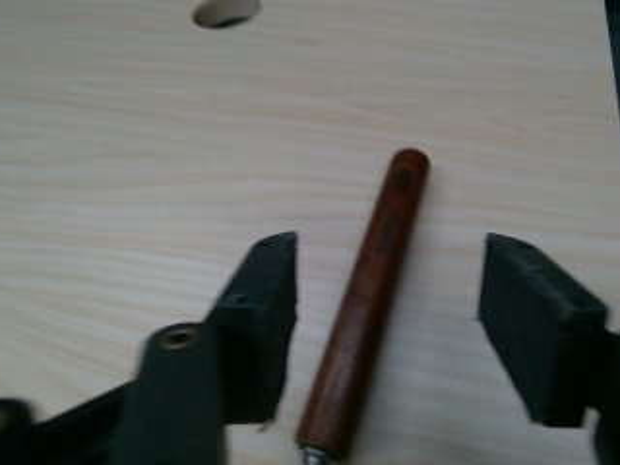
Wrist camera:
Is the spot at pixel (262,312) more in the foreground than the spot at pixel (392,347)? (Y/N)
Y

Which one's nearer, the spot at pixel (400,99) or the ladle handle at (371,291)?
The ladle handle at (371,291)

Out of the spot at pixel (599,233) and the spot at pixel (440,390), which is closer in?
The spot at pixel (440,390)

